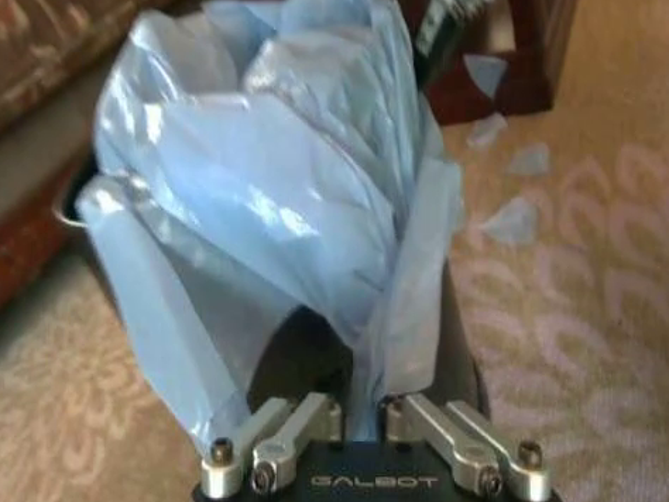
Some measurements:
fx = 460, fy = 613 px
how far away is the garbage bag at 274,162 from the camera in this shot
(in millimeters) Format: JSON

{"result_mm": 200}

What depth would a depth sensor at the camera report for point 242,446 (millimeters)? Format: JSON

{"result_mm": 136}

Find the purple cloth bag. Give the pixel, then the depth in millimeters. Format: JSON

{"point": null, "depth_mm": null}

